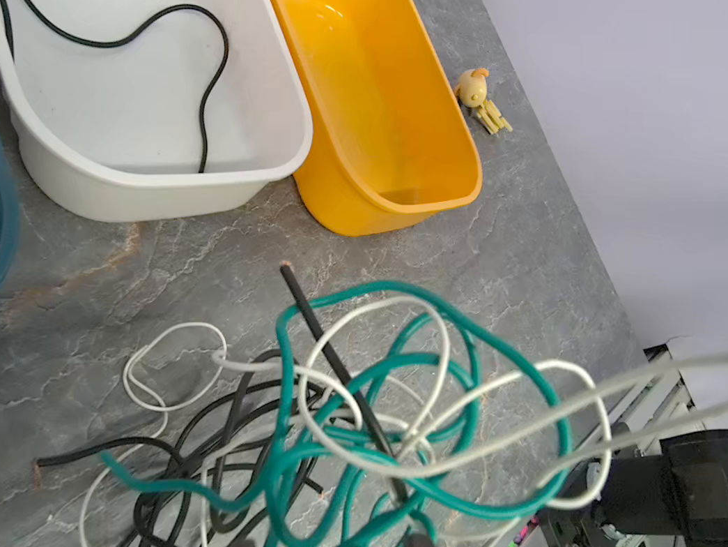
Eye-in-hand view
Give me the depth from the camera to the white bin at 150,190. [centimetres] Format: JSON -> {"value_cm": 22}
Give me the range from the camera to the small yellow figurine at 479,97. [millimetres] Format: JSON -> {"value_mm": 545}
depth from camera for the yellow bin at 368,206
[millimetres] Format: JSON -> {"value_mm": 320}
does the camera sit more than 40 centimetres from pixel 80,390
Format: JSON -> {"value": false}
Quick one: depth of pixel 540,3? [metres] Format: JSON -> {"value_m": 0.70}
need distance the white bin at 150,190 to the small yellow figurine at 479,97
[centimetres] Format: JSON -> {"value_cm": 42}
